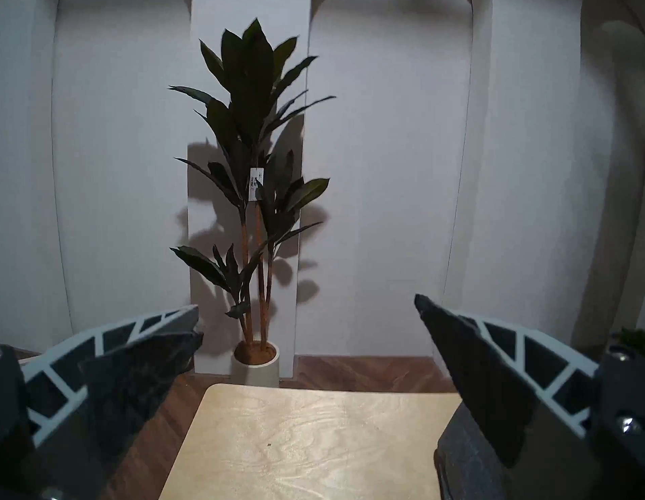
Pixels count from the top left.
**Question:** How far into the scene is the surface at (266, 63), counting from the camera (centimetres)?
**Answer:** 98.3 centimetres

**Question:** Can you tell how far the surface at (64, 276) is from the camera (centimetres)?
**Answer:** 166.7 centimetres

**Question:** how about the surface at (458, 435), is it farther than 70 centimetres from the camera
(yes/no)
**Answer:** No

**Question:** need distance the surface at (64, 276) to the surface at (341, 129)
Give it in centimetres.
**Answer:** 170.3 centimetres

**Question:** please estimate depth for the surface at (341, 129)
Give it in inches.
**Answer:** 60.2 inches

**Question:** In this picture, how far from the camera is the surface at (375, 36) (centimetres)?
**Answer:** 140.6 centimetres

